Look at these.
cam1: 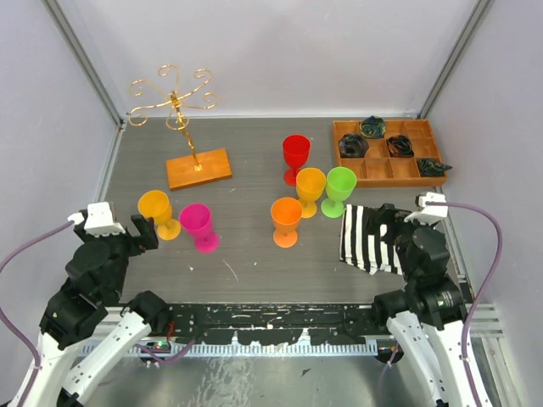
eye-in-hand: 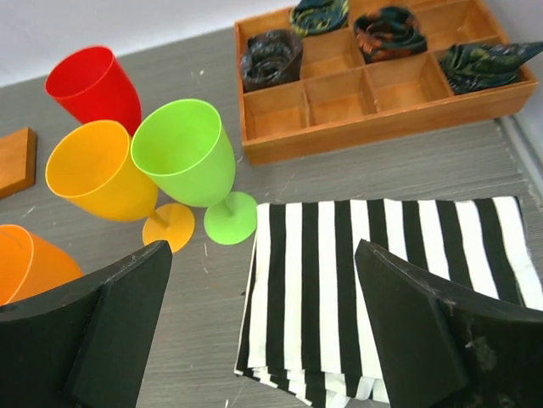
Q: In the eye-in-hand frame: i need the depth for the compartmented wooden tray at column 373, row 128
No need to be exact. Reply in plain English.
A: Looking through the camera, the compartmented wooden tray at column 373, row 128 is about 0.41 meters away.
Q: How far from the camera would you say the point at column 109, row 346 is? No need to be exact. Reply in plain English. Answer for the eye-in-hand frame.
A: The camera is separated from the point at column 109, row 346 by 0.09 meters.
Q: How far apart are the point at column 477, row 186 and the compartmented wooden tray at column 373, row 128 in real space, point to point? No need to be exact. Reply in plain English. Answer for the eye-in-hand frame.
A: In the real scene, the point at column 477, row 186 and the compartmented wooden tray at column 373, row 128 are separated by 0.14 meters, point to point.
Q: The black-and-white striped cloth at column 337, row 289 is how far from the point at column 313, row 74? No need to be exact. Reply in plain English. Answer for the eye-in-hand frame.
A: The real-world distance between the point at column 313, row 74 and the black-and-white striped cloth at column 337, row 289 is approximately 0.33 meters.
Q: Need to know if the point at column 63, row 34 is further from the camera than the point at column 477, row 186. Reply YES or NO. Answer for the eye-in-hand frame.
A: YES.
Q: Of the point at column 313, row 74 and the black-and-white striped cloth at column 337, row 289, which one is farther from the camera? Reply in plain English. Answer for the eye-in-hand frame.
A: Measured from the camera, the farther of the black-and-white striped cloth at column 337, row 289 and the point at column 313, row 74 is the point at column 313, row 74.
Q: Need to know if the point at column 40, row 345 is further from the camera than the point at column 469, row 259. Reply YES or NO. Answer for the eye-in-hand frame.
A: NO.
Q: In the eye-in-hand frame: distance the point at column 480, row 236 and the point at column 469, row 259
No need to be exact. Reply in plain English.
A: The point at column 480, row 236 and the point at column 469, row 259 sit about 0.03 meters from each other.
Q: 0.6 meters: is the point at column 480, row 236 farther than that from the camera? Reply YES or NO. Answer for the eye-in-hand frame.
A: NO.
